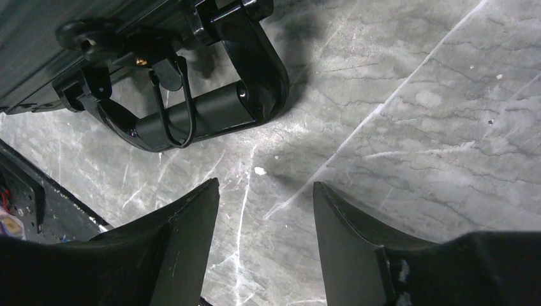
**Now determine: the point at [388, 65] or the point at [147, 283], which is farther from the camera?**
the point at [388, 65]

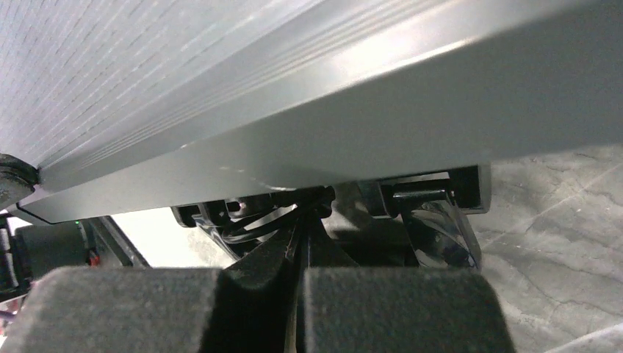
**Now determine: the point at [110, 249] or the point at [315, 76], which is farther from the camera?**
the point at [110, 249]

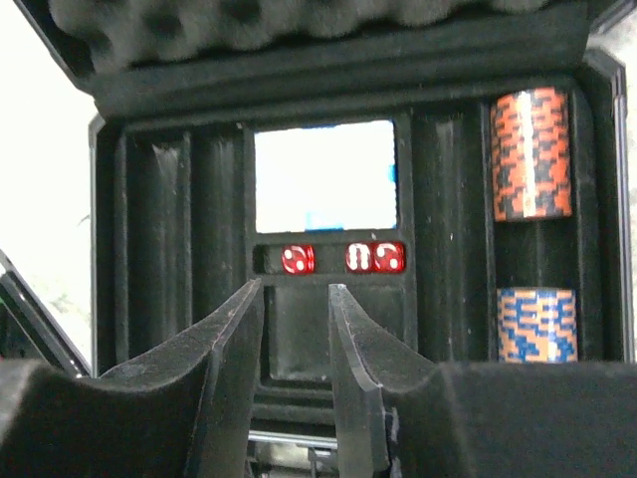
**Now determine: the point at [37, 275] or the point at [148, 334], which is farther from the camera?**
the point at [37, 275]

